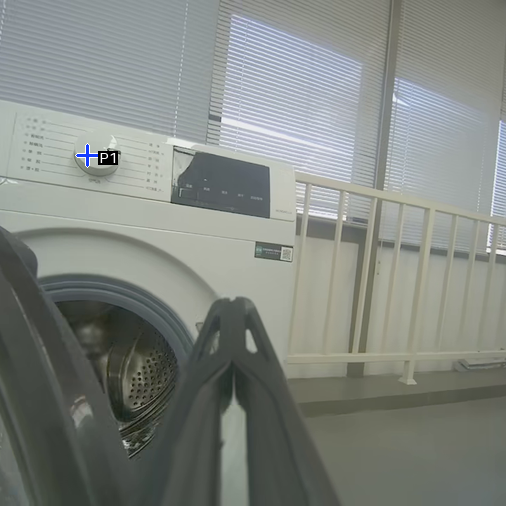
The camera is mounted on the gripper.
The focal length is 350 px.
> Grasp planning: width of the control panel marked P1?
Around 8.4 centimetres
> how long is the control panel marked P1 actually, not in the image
Around 36.7 centimetres
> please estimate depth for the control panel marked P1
Around 40.8 centimetres
